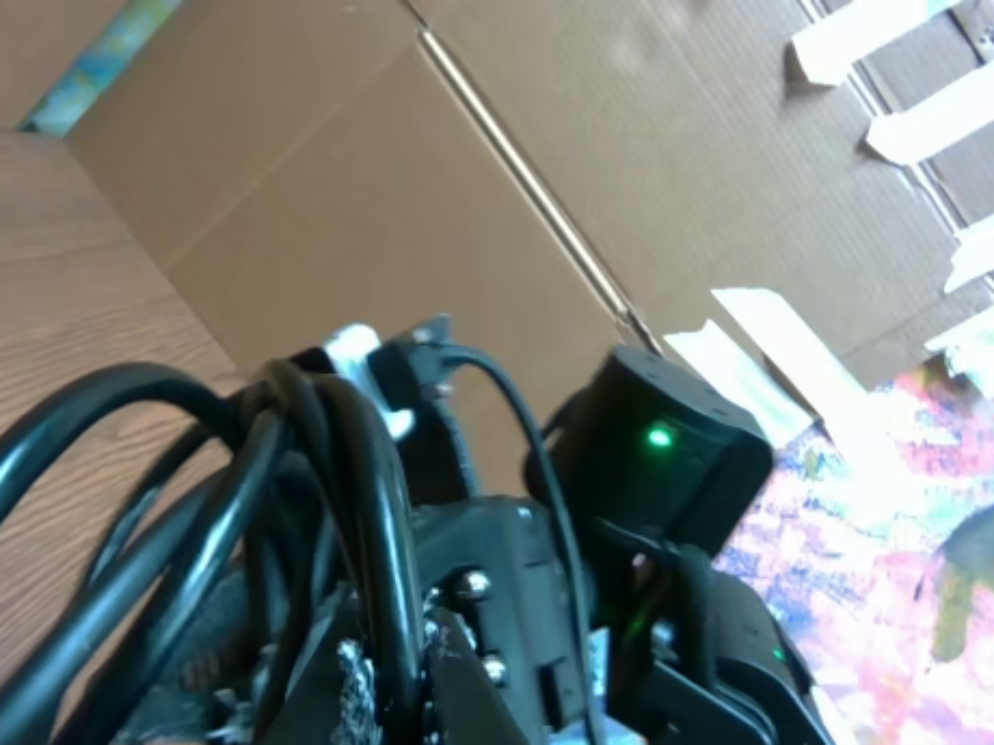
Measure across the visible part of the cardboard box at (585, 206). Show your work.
Real span ~ 92.5 cm
Endpoints: (117, 206), (934, 206)
Span in the image = 934 - 117 = 817 px
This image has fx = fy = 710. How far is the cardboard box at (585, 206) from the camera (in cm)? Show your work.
Distance from the camera = focal length * real span / span in the image = 710 * 92.5 / 817 = 80.4 cm
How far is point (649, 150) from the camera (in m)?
0.733
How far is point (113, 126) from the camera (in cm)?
88.3
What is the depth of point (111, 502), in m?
0.636
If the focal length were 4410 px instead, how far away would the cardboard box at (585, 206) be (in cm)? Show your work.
Distance from the camera = focal length * real span / span in the image = 4410 * 92.5 / 817 = 499.3 cm
